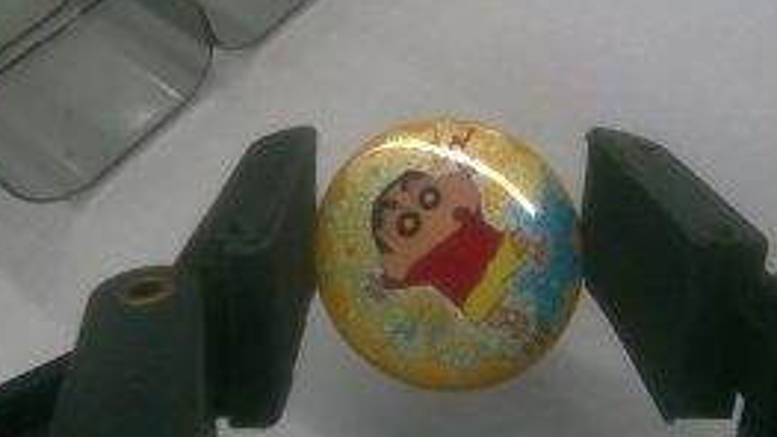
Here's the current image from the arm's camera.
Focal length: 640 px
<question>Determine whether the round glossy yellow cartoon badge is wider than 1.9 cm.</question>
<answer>yes</answer>
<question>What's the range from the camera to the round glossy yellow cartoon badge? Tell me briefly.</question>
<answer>Approximately 8.6 cm.</answer>
